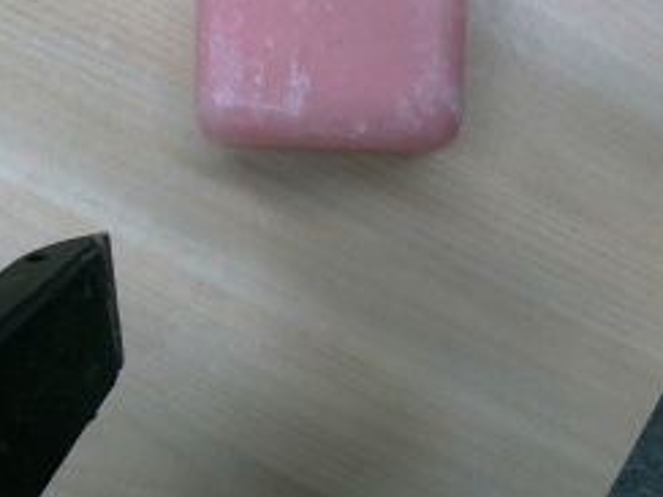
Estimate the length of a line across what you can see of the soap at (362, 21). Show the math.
True span ≈ 5.1 cm
Opposite edges: (196, 21), (466, 21)
Span in pixels = 466 − 196 = 270 px
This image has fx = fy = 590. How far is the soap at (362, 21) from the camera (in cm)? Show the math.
Depth = focal length × true span / span in pixels = 590 × 5.1 / 270 = 11.1 cm
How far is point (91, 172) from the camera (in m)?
0.142
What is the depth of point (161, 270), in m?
0.144
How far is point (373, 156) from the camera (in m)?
0.143
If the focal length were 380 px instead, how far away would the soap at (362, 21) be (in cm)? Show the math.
Depth = focal length × true span / span in pixels = 380 × 5.1 / 270 = 7.2 cm
